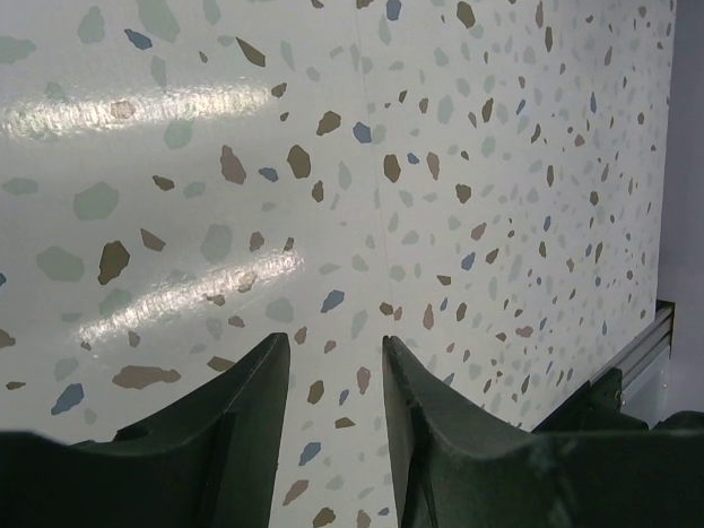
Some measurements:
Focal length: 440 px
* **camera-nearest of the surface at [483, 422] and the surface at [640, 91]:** the surface at [483, 422]
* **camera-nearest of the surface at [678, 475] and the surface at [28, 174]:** the surface at [678, 475]
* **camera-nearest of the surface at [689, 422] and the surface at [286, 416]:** the surface at [286, 416]
